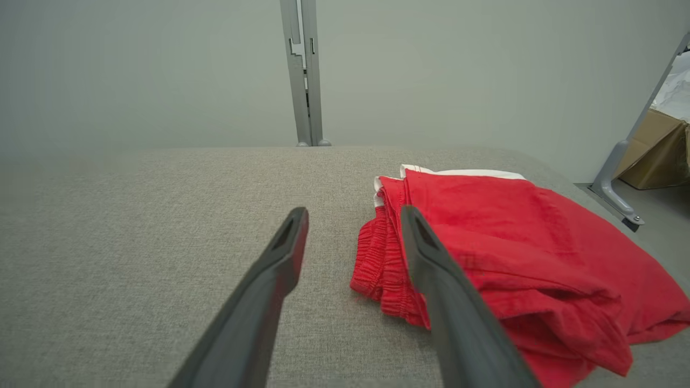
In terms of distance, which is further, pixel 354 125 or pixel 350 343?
pixel 354 125

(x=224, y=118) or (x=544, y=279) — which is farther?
(x=224, y=118)

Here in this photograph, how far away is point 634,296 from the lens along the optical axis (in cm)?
17.5

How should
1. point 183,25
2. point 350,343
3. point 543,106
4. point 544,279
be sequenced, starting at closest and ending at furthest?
point 544,279 → point 350,343 → point 183,25 → point 543,106

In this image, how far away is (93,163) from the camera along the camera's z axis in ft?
1.229

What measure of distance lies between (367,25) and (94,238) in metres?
0.579

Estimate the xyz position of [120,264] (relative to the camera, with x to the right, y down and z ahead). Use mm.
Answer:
(-188, 62, 217)

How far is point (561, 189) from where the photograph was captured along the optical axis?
1.083 feet

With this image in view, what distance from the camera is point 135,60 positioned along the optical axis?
22.21 inches

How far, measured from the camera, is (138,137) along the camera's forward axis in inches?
26.05

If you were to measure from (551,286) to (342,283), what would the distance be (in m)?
0.135

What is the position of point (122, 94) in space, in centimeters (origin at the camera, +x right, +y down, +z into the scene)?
(-51.7, -22.5, 60.3)

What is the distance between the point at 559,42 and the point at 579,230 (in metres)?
0.591

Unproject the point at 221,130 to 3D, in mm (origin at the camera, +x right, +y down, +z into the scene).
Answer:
(-310, -154, 666)

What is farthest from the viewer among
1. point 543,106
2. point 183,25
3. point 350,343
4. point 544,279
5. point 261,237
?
point 543,106

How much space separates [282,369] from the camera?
16.2 centimetres

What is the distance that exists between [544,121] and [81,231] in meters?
0.927

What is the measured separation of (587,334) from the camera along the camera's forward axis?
0.450 feet

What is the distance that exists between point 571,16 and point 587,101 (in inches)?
8.90

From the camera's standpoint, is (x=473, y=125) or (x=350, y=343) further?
(x=473, y=125)

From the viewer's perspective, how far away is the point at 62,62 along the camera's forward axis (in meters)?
0.553

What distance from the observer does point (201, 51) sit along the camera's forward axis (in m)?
0.564

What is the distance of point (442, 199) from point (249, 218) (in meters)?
0.183
